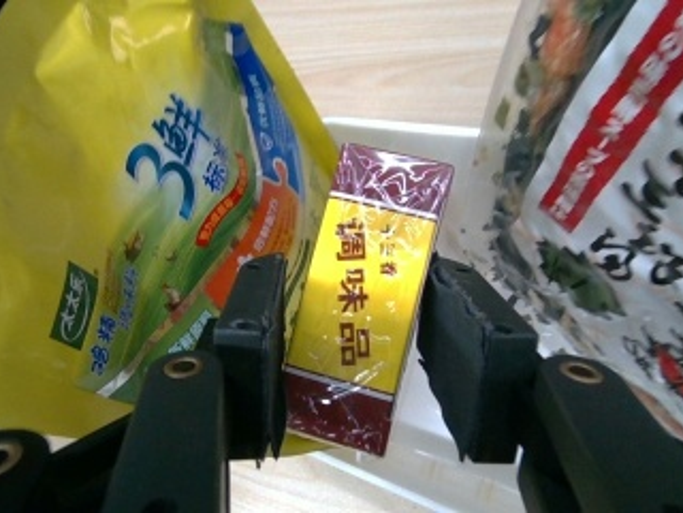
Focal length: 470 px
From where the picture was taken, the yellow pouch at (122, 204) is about 11.4 centimeters away.
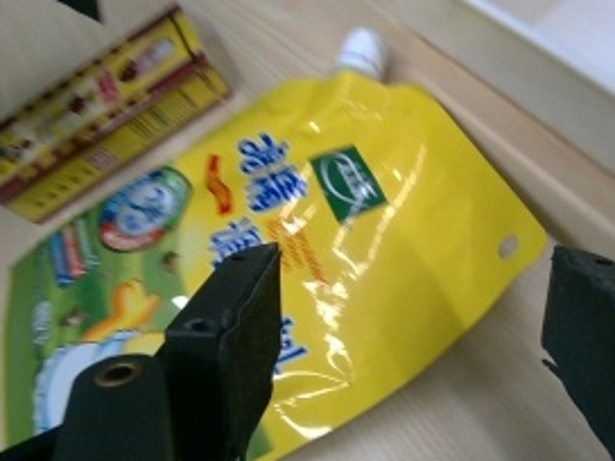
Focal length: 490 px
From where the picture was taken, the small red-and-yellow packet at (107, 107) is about 24.9 centimeters away.
